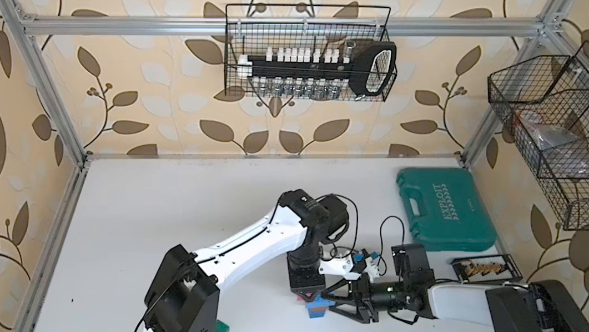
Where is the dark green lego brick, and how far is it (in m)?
(220, 331), 0.882 m
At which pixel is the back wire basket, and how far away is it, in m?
(250, 29), 0.926 m
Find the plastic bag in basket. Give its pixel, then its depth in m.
(562, 152), 0.710 m
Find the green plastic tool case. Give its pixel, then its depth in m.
(446, 210), 1.036 m
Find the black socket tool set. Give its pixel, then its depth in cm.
(358, 68), 84.8 cm
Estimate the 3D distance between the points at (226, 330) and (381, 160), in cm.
68.7
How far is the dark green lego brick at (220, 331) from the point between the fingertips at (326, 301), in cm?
23.7
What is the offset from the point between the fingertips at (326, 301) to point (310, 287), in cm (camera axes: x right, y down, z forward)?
-5.3, -5.7, -12.6
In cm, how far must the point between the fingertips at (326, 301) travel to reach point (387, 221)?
21.7
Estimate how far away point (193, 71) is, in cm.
103.4
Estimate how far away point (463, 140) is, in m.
1.216
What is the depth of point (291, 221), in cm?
62.3
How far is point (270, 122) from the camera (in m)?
1.167
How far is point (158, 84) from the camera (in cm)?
106.9
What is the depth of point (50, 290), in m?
0.977
